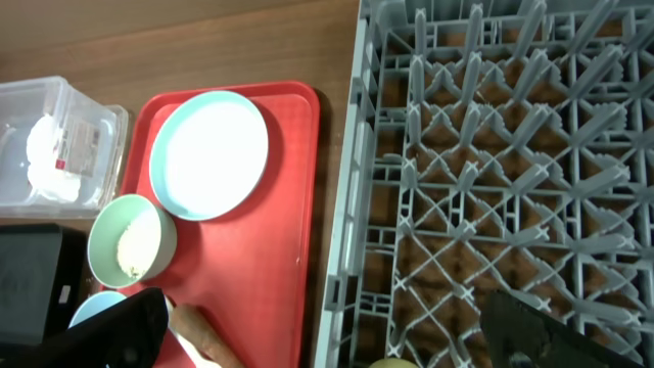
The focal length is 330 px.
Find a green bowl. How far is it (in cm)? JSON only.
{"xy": [128, 205], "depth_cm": 44.6}
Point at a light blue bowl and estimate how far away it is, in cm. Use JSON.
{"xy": [98, 300], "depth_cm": 40.9}
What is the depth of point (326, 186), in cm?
40.8
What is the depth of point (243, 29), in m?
0.513
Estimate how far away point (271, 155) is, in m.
0.439
